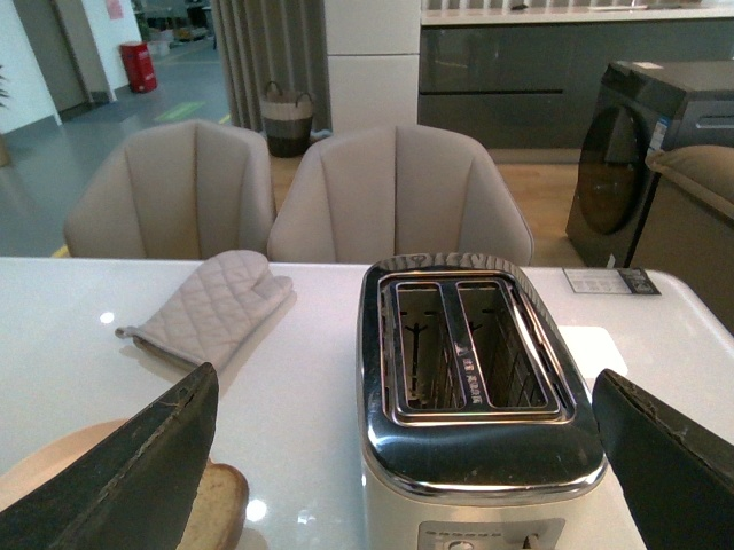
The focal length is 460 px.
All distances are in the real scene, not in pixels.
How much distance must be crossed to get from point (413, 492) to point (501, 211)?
0.698 m

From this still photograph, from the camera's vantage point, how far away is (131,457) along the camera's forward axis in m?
0.070

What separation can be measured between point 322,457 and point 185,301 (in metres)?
0.322

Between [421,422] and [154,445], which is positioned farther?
[421,422]

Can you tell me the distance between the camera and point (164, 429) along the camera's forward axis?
0.253 ft

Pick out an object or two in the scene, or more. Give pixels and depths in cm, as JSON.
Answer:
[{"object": "toaster", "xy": [470, 379], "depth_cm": 31.4}]

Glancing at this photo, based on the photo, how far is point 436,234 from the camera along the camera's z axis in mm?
940

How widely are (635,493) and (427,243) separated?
872 mm

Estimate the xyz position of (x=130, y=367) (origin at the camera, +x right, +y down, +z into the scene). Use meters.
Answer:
(-0.310, 0.114, 0.594)

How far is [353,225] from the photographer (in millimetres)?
929

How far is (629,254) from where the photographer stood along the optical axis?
1.821 m

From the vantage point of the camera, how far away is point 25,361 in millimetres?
605

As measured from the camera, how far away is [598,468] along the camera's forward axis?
25.4 centimetres

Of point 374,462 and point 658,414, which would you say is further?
point 374,462

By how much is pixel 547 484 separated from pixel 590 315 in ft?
1.605

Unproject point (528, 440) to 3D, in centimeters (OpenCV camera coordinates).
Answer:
(9.4, 9.4, 26.6)

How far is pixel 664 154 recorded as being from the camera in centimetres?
154.1

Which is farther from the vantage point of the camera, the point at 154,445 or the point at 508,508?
the point at 508,508
